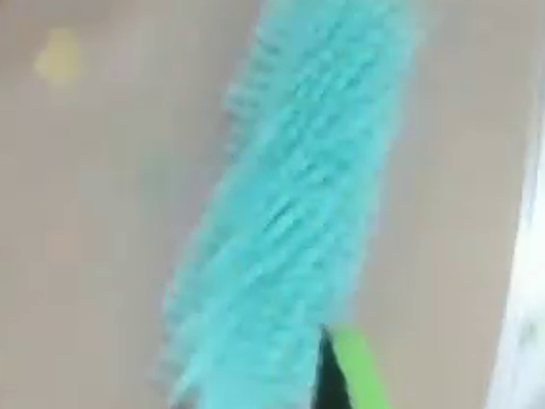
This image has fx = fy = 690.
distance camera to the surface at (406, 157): 47.5 centimeters
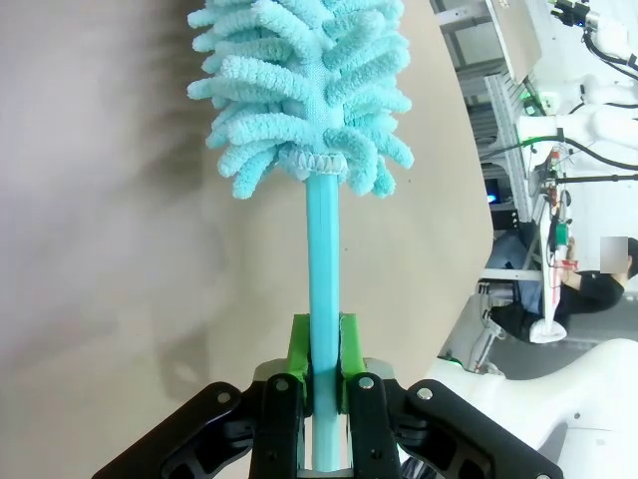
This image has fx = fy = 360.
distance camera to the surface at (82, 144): 12.3 centimeters
